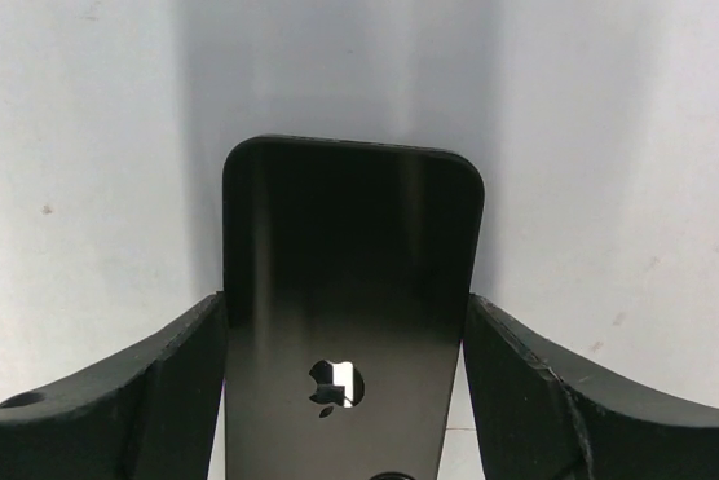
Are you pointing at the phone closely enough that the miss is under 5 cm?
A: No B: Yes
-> B
